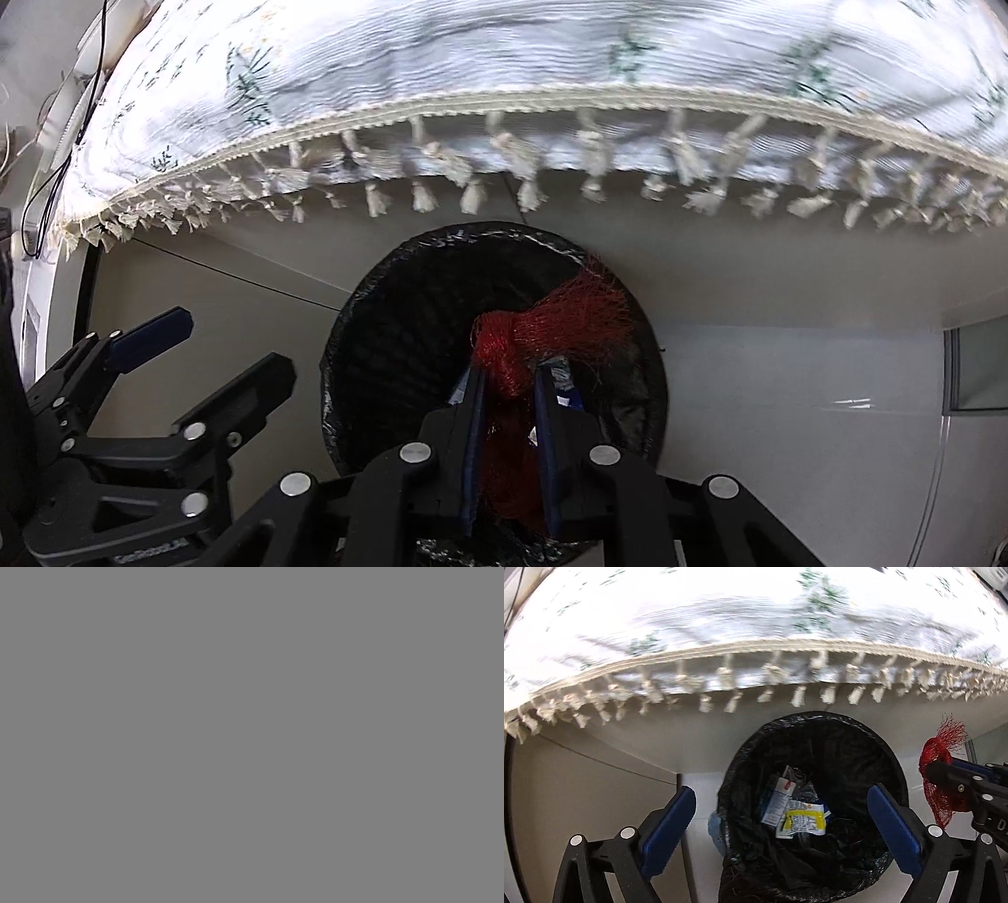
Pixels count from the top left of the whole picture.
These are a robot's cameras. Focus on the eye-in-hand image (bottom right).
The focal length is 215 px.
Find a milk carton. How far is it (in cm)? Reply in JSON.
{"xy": [777, 802], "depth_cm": 44.8}
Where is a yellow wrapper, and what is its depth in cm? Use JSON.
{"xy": [803, 820], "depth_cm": 43.6}
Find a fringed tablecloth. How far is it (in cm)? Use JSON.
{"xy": [747, 605], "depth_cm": 10.1}
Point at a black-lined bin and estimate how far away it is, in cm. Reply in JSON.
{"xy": [846, 768], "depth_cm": 40.3}
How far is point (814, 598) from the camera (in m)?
0.102
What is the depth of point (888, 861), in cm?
24.6
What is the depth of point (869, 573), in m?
0.106
